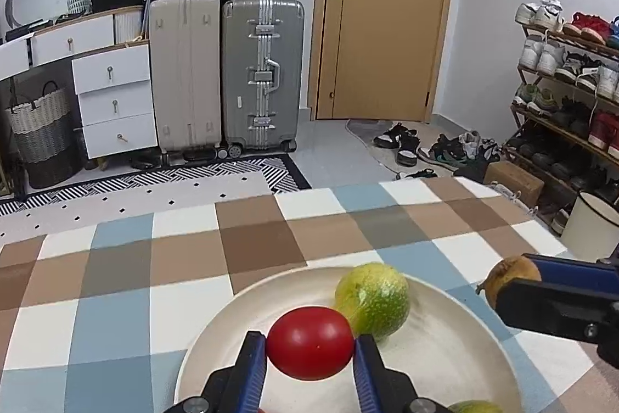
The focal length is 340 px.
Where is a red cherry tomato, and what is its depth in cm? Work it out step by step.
Pixel: (310, 342)
Opposite edges: (310, 306), (310, 380)
Span in pixels = 380 - 306 = 74 px
True span ≈ 2.7 cm
Distance from the camera = focal length * true span / span in pixels = 340 * 2.7 / 74 = 12.4 cm
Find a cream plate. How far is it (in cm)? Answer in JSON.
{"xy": [454, 360], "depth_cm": 28.1}
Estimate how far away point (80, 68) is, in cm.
133.7
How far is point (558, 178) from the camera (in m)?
1.564
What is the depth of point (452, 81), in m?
2.572
